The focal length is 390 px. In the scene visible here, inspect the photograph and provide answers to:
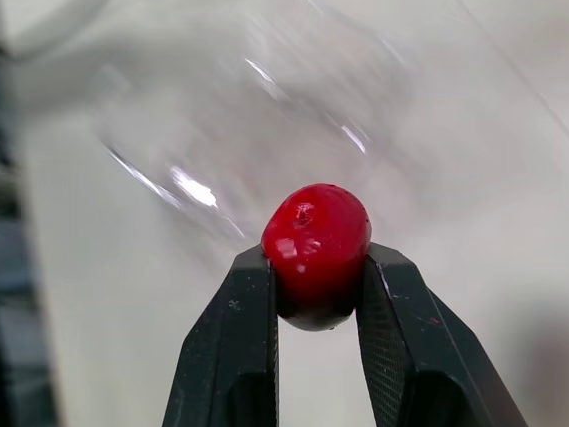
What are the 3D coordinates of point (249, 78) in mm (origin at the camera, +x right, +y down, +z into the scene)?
(-27, -106, 311)

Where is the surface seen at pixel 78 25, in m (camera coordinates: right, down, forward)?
(-0.182, -0.167, 0.347)

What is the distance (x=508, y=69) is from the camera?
30.5 cm

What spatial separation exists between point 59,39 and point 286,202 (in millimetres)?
356

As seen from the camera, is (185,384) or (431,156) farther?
(431,156)

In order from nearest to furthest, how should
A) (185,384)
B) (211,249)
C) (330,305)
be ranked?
(185,384) < (330,305) < (211,249)

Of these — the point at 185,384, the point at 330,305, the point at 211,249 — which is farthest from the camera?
the point at 211,249

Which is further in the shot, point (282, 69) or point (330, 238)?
point (282, 69)

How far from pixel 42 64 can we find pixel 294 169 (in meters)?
0.241

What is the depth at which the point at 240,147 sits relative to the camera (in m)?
0.290

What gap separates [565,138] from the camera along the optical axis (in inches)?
11.04

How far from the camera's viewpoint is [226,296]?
0.230ft

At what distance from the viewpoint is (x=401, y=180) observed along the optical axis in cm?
27.1

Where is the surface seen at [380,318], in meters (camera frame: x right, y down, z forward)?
(0.017, 0.019, 0.071)

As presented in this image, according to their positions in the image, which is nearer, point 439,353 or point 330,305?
point 439,353

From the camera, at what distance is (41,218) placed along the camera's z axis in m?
0.281

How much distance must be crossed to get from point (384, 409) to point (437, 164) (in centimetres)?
23.4

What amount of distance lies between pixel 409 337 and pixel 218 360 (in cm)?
3.0

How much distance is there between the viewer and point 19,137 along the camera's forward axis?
12.23 inches

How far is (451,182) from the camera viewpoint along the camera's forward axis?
269 millimetres

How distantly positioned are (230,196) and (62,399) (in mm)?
164

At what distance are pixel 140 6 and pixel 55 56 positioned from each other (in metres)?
0.086

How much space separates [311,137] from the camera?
28.8cm
